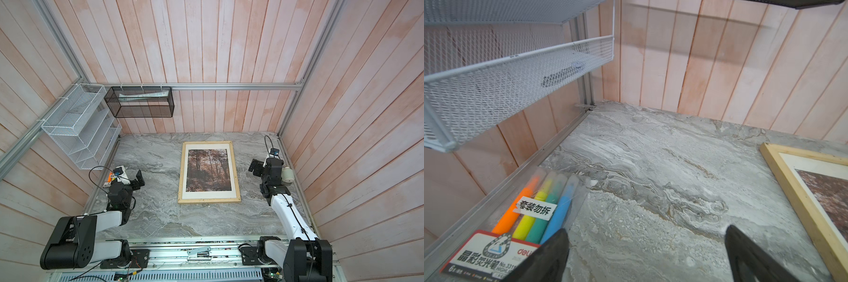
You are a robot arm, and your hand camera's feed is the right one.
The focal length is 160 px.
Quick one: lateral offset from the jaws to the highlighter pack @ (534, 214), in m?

left: 0.14

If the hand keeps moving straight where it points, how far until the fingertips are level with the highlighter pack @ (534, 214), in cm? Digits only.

8

